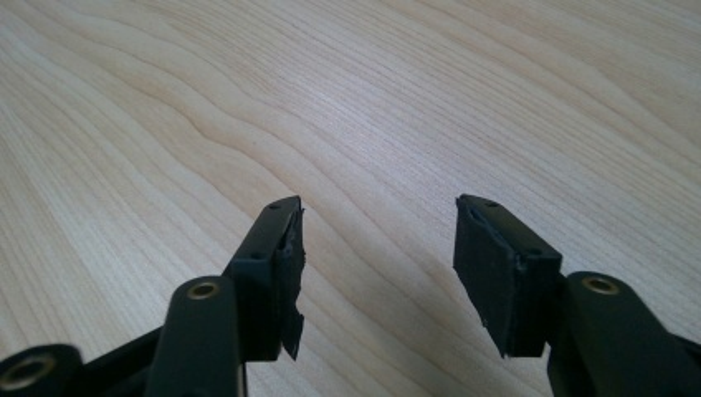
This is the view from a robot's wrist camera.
1. does the spot at (566, 108) sit further than 30 centimeters away from the lens
Reply YES or NO.
NO
2. depth of the spot at (65, 156)
About 16.5 centimeters
3. Camera distance of the spot at (478, 90)?
About 15.2 centimeters
4. What distance is there between the spot at (260, 237) and the spot at (458, 116)?
About 10.5 centimeters
5. Which object, the spot at (258, 316) or the spot at (253, 189), has more distance to the camera?
The spot at (253, 189)
